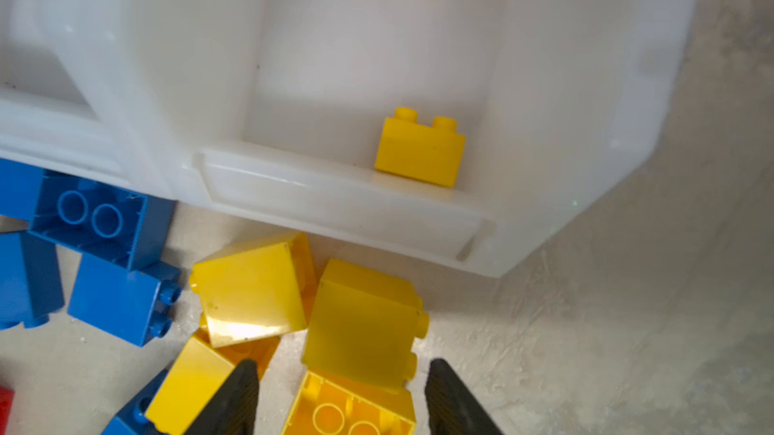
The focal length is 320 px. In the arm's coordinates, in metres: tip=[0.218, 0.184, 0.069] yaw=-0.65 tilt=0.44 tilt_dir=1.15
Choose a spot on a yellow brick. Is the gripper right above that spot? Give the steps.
Yellow brick: pixel (419, 151)
Going straight down, the gripper lands at: (348, 336)
Error right in the picture ≈ 0.027 m
Error up in the picture ≈ 0.065 m
Picture right, in the arm's axes = (cos(yaw), sin(yaw)) = (cos(-0.65), sin(-0.65)) = (0.796, -0.605)
Picture up, in the arm's axes = (-sin(yaw), cos(yaw)) = (0.605, 0.796)
Move = error right × picture right + error up × picture up = 0.027 × (0.796, -0.605) + 0.065 × (0.605, 0.796) = (0.061, 0.035) m
Target = tip + move = (0.218, 0.184) + (0.061, 0.035) = (0.279, 0.219) m
Distance to move = √(0.061² + 0.035²) = 0.070 m
Lined up (within 0.02 m)? 0.070 ≥ 0.02, so no
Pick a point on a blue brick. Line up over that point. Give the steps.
Blue brick: pixel (8, 261)
Going straight down, the gripper lands at: (348, 336)
Error right in the picture ≈ -0.160 m
Error up in the picture ≈ 0.020 m
Picture right, in the arm's axes = (cos(yaw), sin(yaw)) = (cos(-0.65), sin(-0.65)) = (0.796, -0.605)
Picture up, in the arm's axes = (-sin(yaw), cos(yaw)) = (0.605, 0.796)
Move = error right × picture right + error up × picture up = -0.160 × (0.796, -0.605) + 0.020 × (0.605, 0.796) = (-0.115, 0.113) m
Target = tip + move = (0.218, 0.184) + (-0.115, 0.113) = (0.103, 0.297) m
Distance to move = √((-0.115)² + 0.113²) = 0.161 m
Lined up to begin with (within 0.02 m)? 0.161 ≥ 0.02, so no
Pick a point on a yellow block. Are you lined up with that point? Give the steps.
Yellow block: pixel (349, 424)
Going straight down, the gripper lands at: (348, 336)
Error right in the picture ≈ -0.001 m
Error up in the picture ≈ -0.042 m
Picture right, in the arm's axes = (cos(yaw), sin(yaw)) = (cos(-0.65), sin(-0.65)) = (0.796, -0.605)
Picture up, in the arm's axes = (-sin(yaw), cos(yaw)) = (0.605, 0.796)
Move = error right × picture right + error up × picture up = -0.001 × (0.796, -0.605) + (-0.042) × (0.605, 0.796) = (-0.026, -0.033) m
Target = tip + move = (0.218, 0.184) + (-0.026, -0.033) = (0.192, 0.151) m
Distance to move = √((-0.026)² + (-0.033)²) = 0.042 m
Lined up (within 0.02 m)? 0.042 ≥ 0.02, so no
